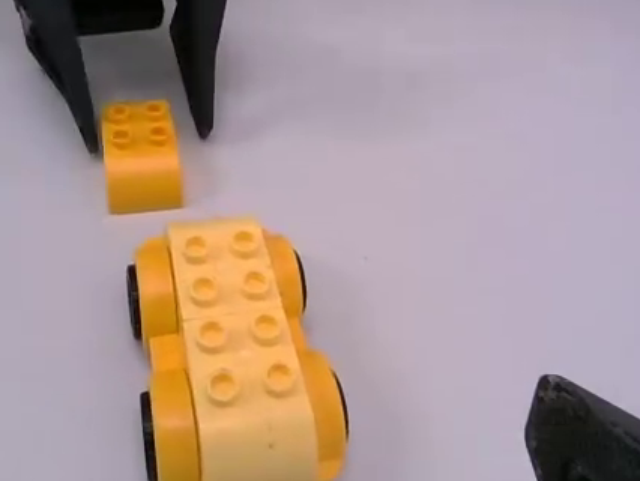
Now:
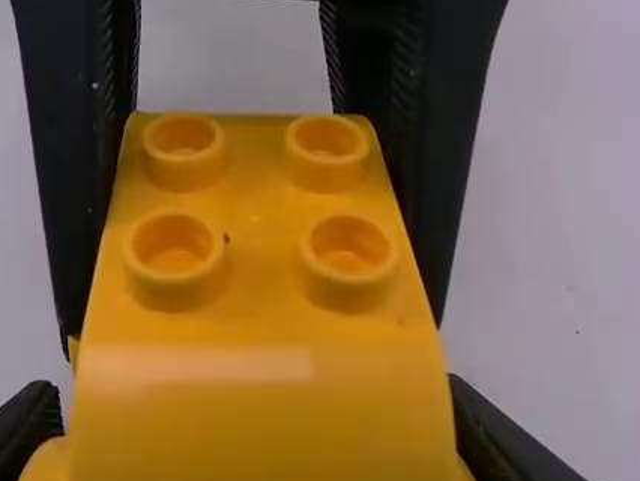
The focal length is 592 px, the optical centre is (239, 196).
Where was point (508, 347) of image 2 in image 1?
[341, 307]
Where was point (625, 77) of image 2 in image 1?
[407, 119]
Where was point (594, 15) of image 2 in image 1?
[390, 68]
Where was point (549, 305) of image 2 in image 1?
[361, 280]
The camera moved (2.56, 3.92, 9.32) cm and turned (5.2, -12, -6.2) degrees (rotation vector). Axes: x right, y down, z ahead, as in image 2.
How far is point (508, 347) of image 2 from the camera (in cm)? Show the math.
Match in image 1: (341, 307)
Lens distortion: small
With the camera's turn undone = (341, 307) rotated by (-5.2, 12, 6.2) degrees = (462, 391)
Disparity in x = 462 - 508 = -46 px
Pixels from centre = 462 - 239 = 223 px
Depth = (focal length * move right - pixels from centre * move ahead) / disparity = (592 * 2.56 - 223 * 9.32) / (-46) = (1515.52 - 2078.36) / (-46) = -562.84 / (-46) = 12.2 cm
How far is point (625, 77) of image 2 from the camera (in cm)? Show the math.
Match in image 1: (407, 119)
Lens distortion: small
With the camera's turn undone = (407, 119) rotated by (-5.2, 12, 6.2) degrees = (555, 196)
Disparity in y = 196 - 77 = 119 px
Pixels from centre = 196 - 196 = 0 px
Depth = (focal length * move down - pixels from centre * move ahead) / disparity = (592 * 3.92 - 0 * 9.32) / 119 = (2320.64 - 0) / 119 = 2320.64 / 119 = 19.5 cm
